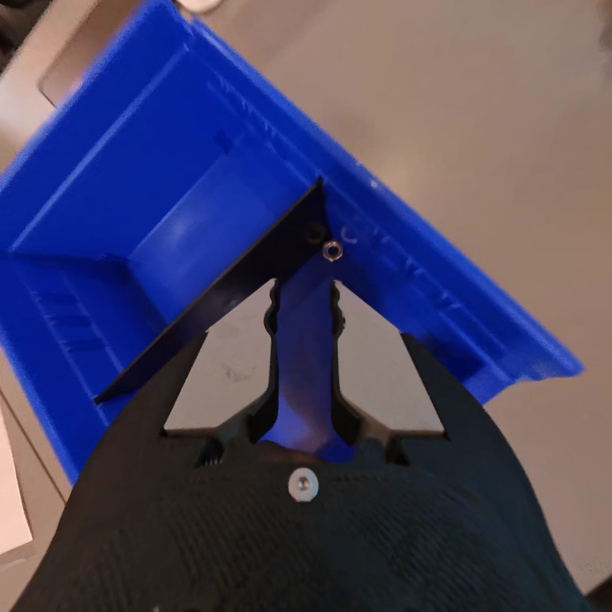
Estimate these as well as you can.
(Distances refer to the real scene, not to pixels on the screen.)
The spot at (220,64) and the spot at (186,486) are 20.2 cm apart.
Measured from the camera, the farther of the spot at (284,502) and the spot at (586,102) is the spot at (586,102).
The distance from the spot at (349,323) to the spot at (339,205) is 8.5 cm.
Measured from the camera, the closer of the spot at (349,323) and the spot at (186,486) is the spot at (186,486).
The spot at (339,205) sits 15.3 cm from the camera.
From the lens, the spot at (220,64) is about 14.8 cm away.
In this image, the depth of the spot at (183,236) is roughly 24.9 cm.
